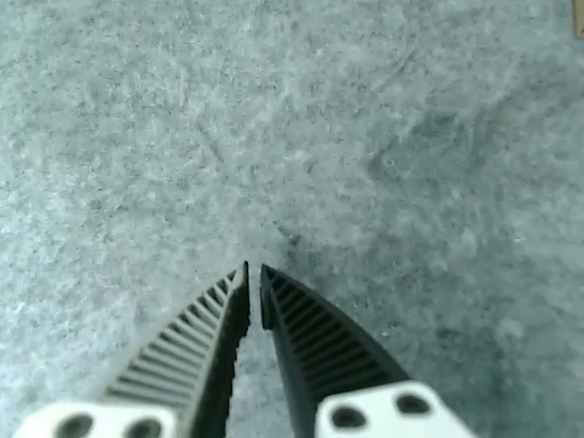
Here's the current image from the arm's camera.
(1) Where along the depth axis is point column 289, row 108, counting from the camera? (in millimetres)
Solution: 172 mm.
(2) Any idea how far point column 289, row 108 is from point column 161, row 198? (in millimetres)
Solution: Best guess: 66 mm.
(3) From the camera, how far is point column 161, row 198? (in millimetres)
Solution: Roughly 172 mm from the viewpoint.
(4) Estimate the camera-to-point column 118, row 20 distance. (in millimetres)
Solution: Close to 189 mm.
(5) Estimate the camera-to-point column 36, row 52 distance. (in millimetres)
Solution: The camera is 192 mm from point column 36, row 52.
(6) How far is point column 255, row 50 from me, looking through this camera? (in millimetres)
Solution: About 178 mm from the camera.
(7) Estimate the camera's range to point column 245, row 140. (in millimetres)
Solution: I'd say 172 mm.
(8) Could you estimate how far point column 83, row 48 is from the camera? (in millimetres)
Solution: Looks like 189 mm.
